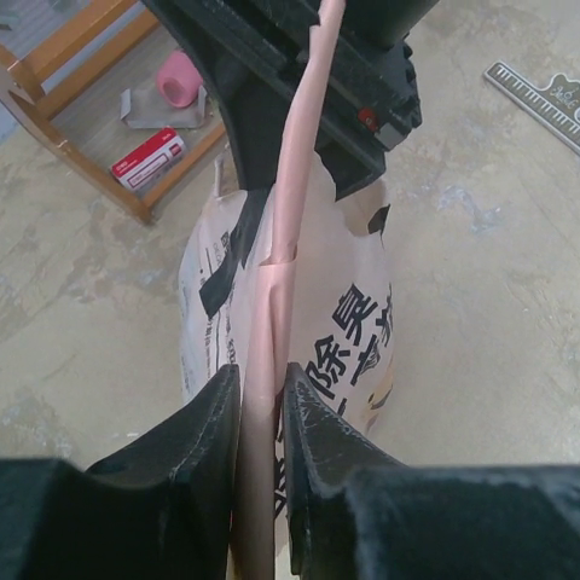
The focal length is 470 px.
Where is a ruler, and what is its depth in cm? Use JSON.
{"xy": [558, 105], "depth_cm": 44.0}
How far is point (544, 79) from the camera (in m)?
0.467
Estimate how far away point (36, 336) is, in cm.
41.9
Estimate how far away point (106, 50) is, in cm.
49.7
